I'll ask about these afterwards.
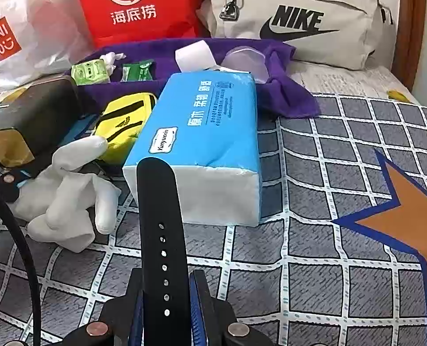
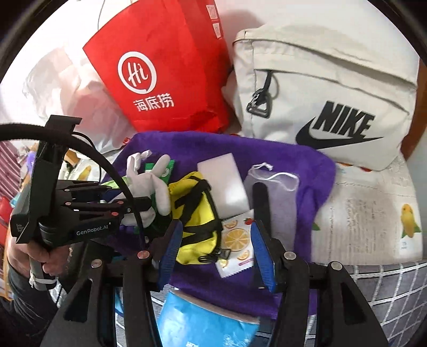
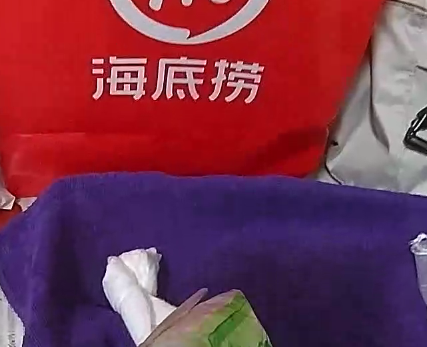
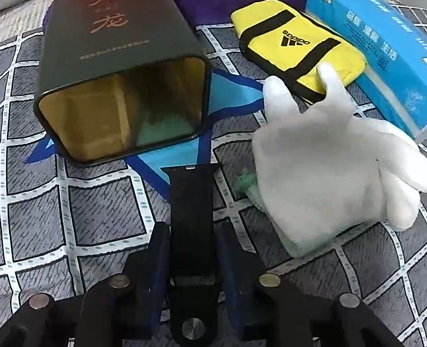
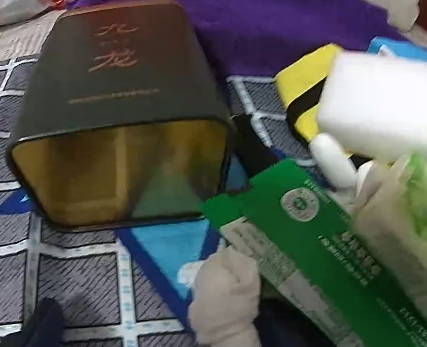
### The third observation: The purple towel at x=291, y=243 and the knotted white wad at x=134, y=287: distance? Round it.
They're about 12 cm apart.

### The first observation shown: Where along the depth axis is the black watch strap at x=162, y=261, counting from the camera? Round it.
11 cm.

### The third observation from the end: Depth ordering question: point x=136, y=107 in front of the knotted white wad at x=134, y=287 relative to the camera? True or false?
false

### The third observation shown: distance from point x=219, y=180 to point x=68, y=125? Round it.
Roughly 10 cm in a straight line.

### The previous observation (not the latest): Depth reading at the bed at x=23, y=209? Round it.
It's about 11 cm away.

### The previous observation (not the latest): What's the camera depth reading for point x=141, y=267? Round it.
9 cm.

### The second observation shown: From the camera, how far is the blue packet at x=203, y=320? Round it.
Its depth is about 10 cm.

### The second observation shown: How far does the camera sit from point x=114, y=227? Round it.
It's 13 cm away.

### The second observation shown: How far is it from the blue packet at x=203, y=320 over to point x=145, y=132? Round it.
Straight line: 32 cm.

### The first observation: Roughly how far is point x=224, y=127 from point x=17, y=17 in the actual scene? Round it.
roughly 51 cm

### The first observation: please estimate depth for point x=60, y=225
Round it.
Somewhere near 17 cm.

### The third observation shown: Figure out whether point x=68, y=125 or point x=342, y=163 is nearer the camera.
Point x=68, y=125 is nearer.

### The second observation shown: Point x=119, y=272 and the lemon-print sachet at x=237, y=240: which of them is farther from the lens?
The more distant is the lemon-print sachet at x=237, y=240.

